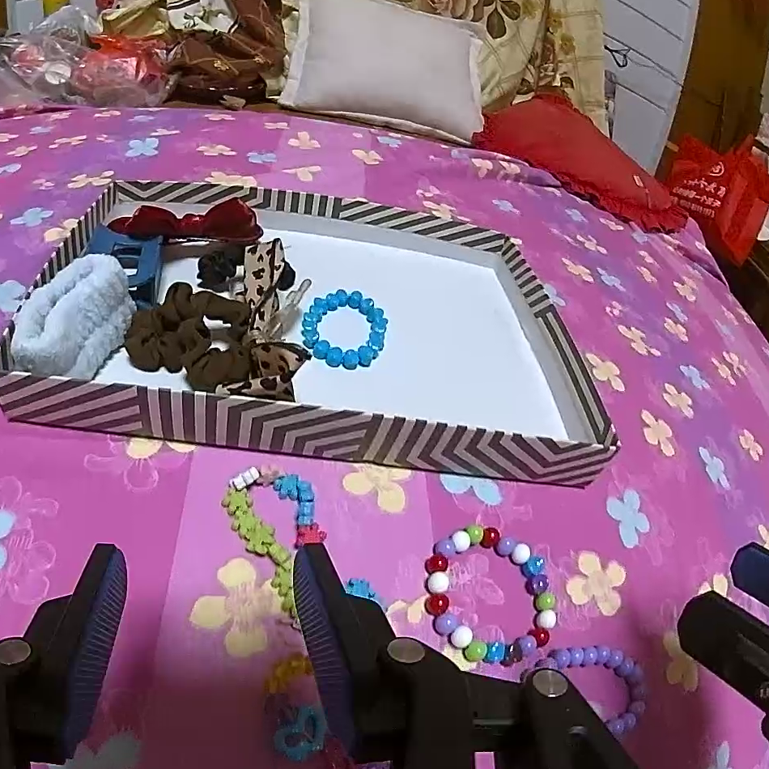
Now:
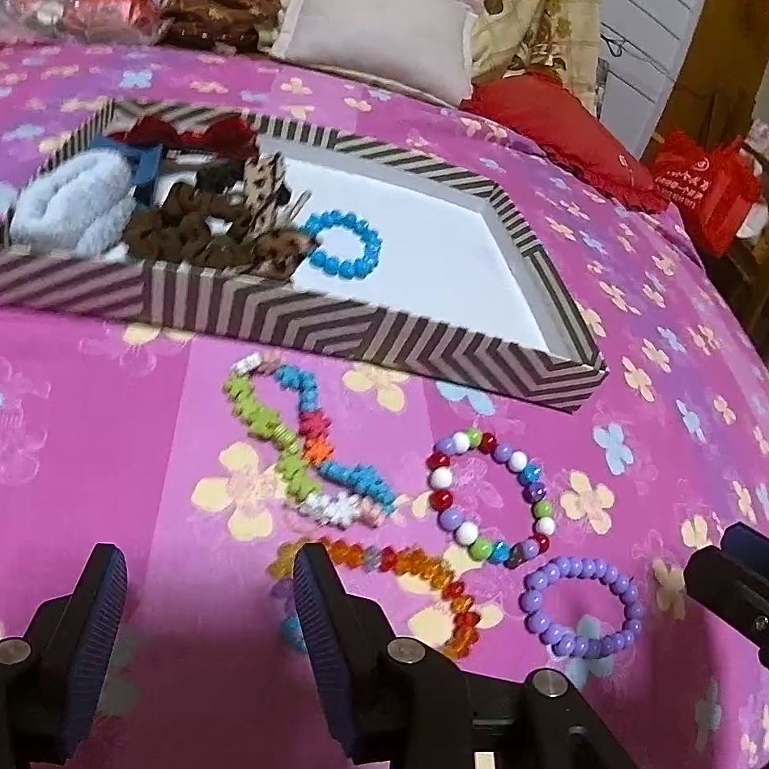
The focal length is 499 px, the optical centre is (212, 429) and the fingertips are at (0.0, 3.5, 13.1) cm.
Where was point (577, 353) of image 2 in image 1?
[589, 425]
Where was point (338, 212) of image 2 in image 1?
[343, 291]
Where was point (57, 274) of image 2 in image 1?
[57, 396]
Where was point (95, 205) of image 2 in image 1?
[93, 316]
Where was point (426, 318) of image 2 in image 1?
[423, 421]
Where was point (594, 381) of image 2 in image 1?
[605, 458]
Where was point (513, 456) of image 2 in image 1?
[516, 548]
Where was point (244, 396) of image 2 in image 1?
[242, 511]
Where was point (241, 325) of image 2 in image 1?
[239, 437]
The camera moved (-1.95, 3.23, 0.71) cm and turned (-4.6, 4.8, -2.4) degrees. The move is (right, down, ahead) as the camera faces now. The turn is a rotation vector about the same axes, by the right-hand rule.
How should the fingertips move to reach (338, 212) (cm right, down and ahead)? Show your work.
Match in image 1: (343, 291)
Lens distortion: too large to triangulate
Estimated depth ≈ 30.1 cm
Right of the camera ≈ 8.4 cm
Down from the camera ≈ -14.4 cm
From the fingertips = (right, down, depth) − fingertips = (8.4, -14.4, 30.1) − (0.0, 3.5, 13.1) = (8.4, -17.9, 17.0) cm
Between the fingers? no
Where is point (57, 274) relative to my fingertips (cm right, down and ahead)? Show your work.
Match in image 1: (57, 396)
Lens distortion: too large to triangulate
Estimated depth ≈ 20.7 cm
Right of the camera ≈ -6.9 cm
Down from the camera ≈ -6.9 cm
From the fingertips = (right, down, depth) − fingertips = (-6.9, -6.9, 20.7) − (0.0, 3.5, 13.1) = (-6.9, -10.4, 7.6) cm
Between the fingers? no
